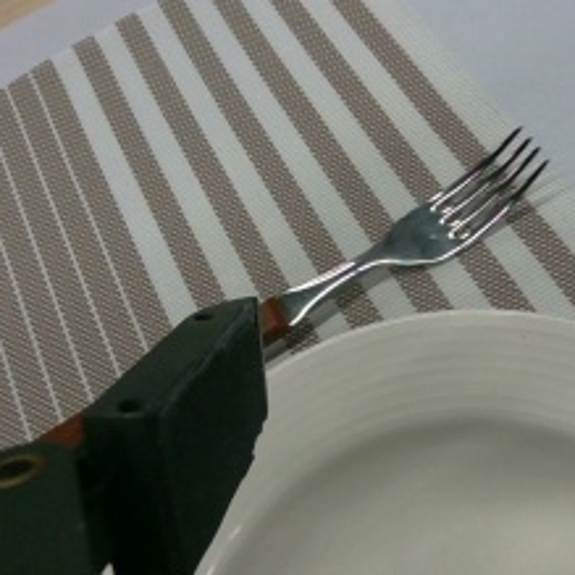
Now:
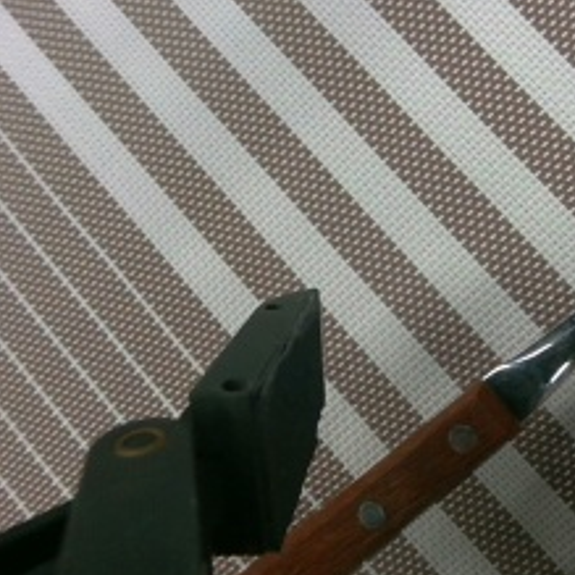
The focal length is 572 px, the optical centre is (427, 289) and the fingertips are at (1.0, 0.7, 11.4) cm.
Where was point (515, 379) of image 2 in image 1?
[295, 299]
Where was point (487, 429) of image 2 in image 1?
[270, 324]
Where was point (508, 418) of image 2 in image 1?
[283, 319]
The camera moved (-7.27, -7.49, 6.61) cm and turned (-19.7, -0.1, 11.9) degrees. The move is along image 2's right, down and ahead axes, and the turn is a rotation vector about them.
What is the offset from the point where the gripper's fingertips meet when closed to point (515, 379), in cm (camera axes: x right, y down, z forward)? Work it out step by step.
Same point in image 1: (295, 299)
Lens distortion: small
Corrected for the turn = (295, 299) rotated by (19.7, 0.1, -11.9) degrees = (274, 126)
Shift in y = 126 - 379 = -253 px
Pixels from centre = 126 - 289 = -163 px
Depth = (focal length * move down - pixels from centre * move ahead) / shift = (572 * (-7.49) - (-163) * 6.61) / (-253) = (-4284.28 - (-1077.43)) / (-253) = -3206.85 / (-253) = 12.7 cm
Right of the camera = (x - centre x) * depth / focal length = (515 - 427) * 12.7 / 572 = 2.0 cm
Down from the camera = (y - centre y) * depth / focal length = (379 - 289) * 12.7 / 572 = 2.0 cm
From the fingertips = (right, down, depth) - fingertips = (2.0, 2.0, 12.7) - (1.0, 0.7, 11.4) = (1.0, 1.3, 1.3) cm
Between the fingers? maybe
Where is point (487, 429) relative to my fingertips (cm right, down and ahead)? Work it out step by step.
Same point in image 1: (270, 324)
Lens distortion: small
Corrected for the turn = (270, 324) rotated by (19.7, 0.1, -11.9) degrees = (257, 158)
Shift in y = 158 - 429 = -271 px
Pixels from centre = 158 - 289 = -131 px
Depth = (focal length * move down - pixels from centre * move ahead) / shift = (572 * (-7.49) - (-131) * 6.61) / (-271) = (-4284.28 - (-865.91)) / (-271) = -3418.37 / (-271) = 12.6 cm
Right of the camera = (x - centre x) * depth / focal length = (487 - 427) * 12.6 / 572 = 1.3 cm
Down from the camera = (y - centre y) * depth / focal length = (429 - 289) * 12.6 / 572 = 3.1 cm
From the fingertips = (right, down, depth) - fingertips = (1.3, 3.1, 12.6) - (1.0, 0.7, 11.4) = (0.3, 2.4, 1.2) cm
Between the fingers? no
